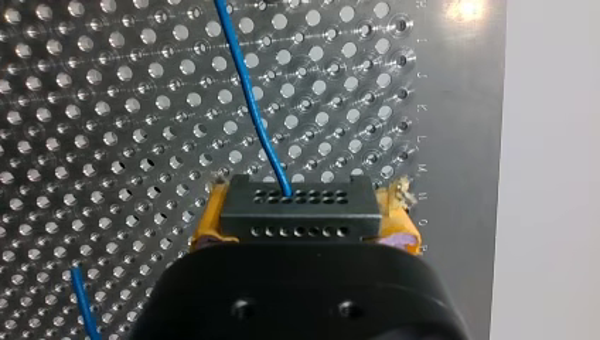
Input: Point x=29, y=200 nearer to the lens than point x=307, y=46?
Output: no
Input: Which object, point x=71, y=257 or point x=440, y=115, has more distance to the camera?
Output: point x=71, y=257
Input: distance camera point x=505, y=112
Output: 0.276 metres
Input: Estimate depth: point x=152, y=37.
Output: 0.260 metres
Input: If I'm looking through this camera, how far away is point x=344, y=91?
Output: 0.267 metres
